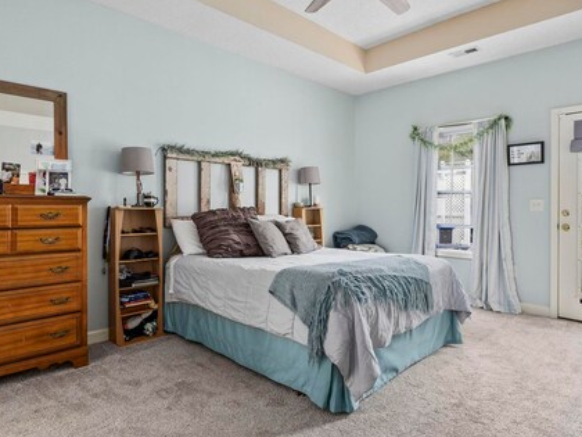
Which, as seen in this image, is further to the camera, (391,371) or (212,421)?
(391,371)

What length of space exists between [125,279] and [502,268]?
3723 mm

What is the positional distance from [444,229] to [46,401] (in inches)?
165

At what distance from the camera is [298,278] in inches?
95.0

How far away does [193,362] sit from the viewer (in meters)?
2.93

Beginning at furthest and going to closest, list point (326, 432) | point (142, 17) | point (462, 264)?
point (462, 264) > point (142, 17) > point (326, 432)

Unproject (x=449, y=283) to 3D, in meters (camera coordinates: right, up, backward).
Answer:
(1.25, -0.51, -2.99)

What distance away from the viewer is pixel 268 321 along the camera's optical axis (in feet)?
8.31

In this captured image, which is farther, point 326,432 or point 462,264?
point 462,264

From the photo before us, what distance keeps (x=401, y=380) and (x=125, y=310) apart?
224 centimetres

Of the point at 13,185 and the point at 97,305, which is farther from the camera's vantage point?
the point at 97,305

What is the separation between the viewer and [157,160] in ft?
12.3

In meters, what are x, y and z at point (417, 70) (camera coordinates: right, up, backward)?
(1.53, 1.77, -4.51)

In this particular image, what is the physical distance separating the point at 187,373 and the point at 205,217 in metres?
1.40

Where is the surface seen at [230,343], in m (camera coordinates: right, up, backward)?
(-0.42, -0.89, -2.89)

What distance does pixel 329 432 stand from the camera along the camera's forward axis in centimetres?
198

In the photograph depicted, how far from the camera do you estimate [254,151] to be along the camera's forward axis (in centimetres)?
449

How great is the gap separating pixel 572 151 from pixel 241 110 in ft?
11.3

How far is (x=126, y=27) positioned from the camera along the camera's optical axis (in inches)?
139

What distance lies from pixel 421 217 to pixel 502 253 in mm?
1040

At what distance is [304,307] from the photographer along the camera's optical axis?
2294 mm

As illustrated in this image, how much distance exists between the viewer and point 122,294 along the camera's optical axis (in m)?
3.41

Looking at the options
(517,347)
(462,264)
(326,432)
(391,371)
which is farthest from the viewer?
(462,264)
